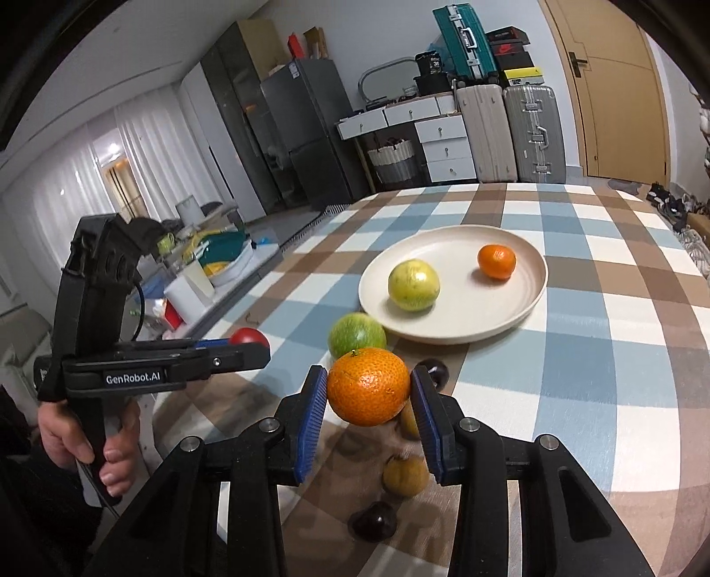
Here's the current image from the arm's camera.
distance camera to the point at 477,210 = 416 millimetres.
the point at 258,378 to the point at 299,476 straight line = 221 millimetres.
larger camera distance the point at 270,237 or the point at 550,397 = The point at 270,237.
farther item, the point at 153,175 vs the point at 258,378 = The point at 153,175.
